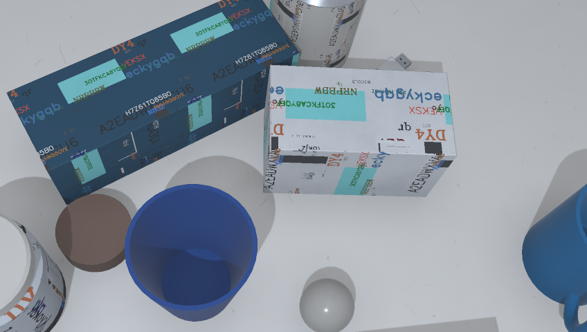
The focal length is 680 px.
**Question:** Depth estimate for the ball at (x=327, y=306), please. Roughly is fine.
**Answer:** 19 inches

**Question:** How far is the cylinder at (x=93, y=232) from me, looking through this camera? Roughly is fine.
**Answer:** 20 inches

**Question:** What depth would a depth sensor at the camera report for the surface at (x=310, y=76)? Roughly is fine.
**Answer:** 20 inches

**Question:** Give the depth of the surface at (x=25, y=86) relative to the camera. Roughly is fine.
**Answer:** 19 inches

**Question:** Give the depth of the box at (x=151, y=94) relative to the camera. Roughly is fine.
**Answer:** 20 inches

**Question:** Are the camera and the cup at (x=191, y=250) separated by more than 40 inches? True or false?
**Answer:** false

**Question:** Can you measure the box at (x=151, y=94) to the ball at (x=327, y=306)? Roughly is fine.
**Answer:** 8 inches

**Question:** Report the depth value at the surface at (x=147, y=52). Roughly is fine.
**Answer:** 20 inches

